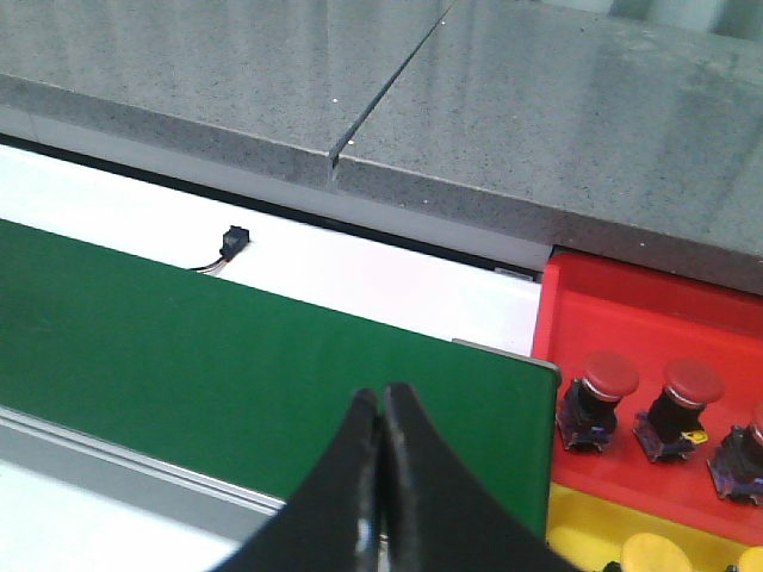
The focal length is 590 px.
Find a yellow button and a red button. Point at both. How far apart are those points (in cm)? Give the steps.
Yellow button: at (647, 553), depth ≈ 30.9 cm
Red button: at (693, 380), depth ≈ 39.9 cm
Difference across the image ≈ 10.3 cm
Depth difference = 39.9 - 30.9 = 9.0 cm
Straight-line distance = √(difference across the image² + depth difference²) = √(10.3² + 9.0²) = 13.7 cm
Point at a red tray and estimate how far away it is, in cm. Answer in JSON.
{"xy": [645, 315], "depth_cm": 55.9}
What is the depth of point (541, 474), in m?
0.350
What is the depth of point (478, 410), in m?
0.379
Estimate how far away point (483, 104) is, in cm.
67.8
